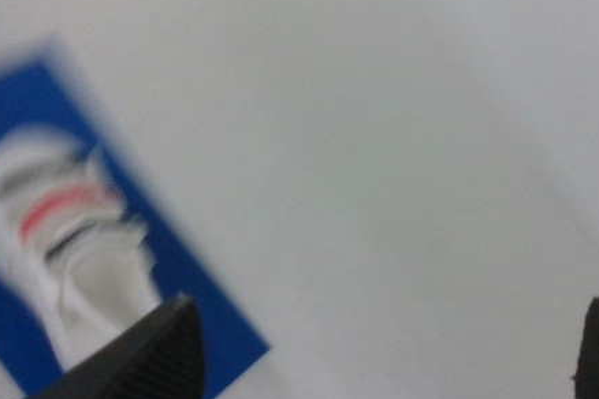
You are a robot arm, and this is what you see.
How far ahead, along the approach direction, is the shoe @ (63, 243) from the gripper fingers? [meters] 0.165 m
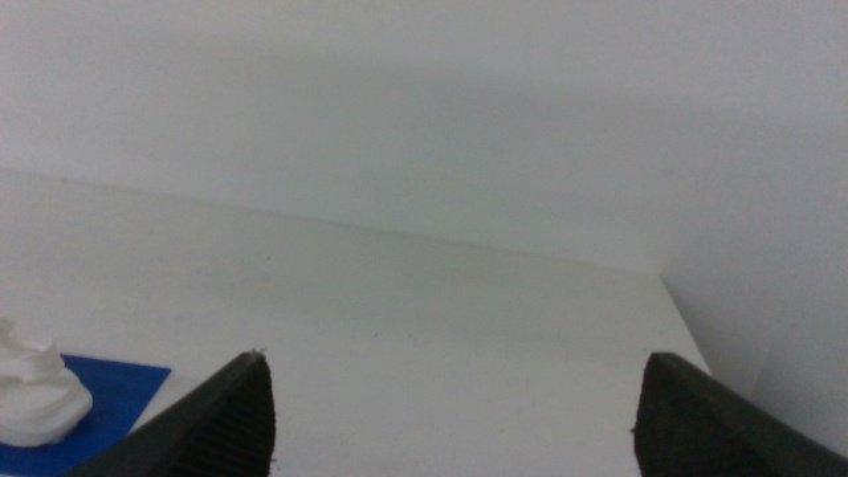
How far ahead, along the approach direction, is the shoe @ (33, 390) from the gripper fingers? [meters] 0.179 m
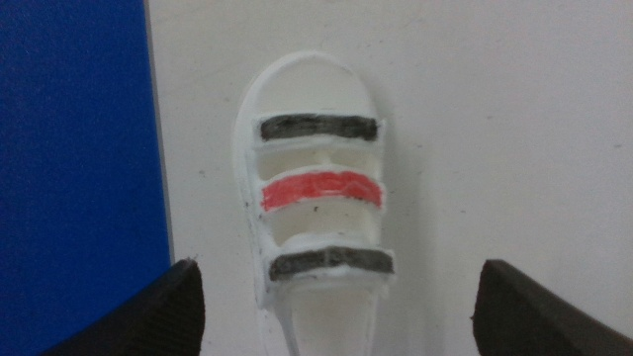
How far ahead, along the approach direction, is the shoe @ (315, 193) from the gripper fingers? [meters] 0.037 m
